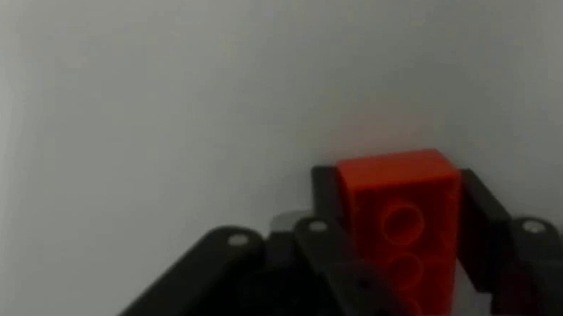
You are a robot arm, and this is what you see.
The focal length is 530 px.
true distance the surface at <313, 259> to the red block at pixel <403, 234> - 4.9 cm
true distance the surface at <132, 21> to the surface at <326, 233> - 7.5 cm
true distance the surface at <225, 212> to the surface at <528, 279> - 9.2 cm
